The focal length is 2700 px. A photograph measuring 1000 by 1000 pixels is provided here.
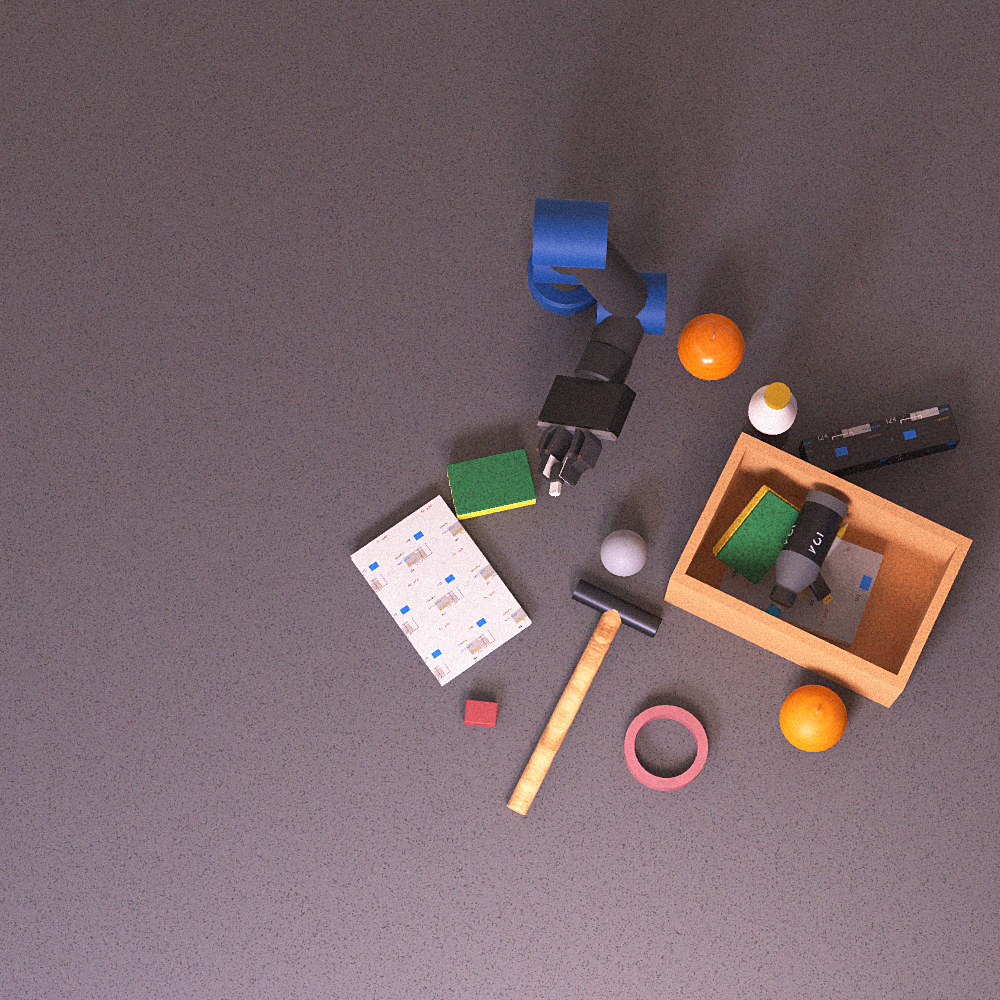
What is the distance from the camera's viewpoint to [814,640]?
10.345 feet

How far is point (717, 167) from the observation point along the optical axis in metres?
3.424

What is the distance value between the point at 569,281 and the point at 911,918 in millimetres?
865

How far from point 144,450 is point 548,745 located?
621 mm

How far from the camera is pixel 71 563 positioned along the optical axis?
330.1 centimetres

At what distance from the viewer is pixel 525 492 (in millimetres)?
3290

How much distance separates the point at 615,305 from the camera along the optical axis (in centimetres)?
320.2

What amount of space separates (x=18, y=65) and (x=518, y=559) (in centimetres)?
91.2

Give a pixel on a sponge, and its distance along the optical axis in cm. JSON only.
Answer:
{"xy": [757, 535], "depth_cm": 322.3}

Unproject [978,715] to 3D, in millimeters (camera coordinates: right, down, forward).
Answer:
(576, 260, 3252)

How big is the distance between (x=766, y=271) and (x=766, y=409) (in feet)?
0.902

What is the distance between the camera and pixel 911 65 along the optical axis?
136.13 inches

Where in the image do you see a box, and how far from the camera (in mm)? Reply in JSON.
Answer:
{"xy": [882, 442], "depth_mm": 3292}

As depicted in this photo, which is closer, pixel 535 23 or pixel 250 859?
pixel 250 859

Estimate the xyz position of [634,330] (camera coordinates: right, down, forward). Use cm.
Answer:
(16.2, -20.4, 325.1)

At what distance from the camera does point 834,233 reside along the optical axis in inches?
133.95

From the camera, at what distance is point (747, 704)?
3256 millimetres

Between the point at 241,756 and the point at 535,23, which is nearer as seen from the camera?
the point at 241,756
